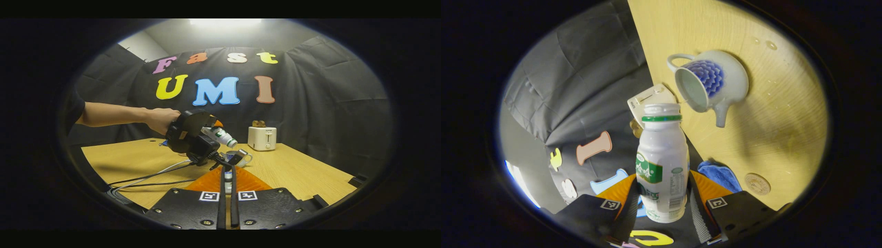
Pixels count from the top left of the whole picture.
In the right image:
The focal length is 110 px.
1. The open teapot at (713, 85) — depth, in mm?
~112 mm
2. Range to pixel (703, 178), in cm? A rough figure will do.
~11 cm
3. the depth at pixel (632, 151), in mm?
~550 mm
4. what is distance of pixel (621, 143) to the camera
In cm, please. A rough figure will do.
~58 cm
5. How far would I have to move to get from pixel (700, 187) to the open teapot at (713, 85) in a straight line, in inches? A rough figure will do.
~5 in
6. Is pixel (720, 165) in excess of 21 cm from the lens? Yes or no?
yes
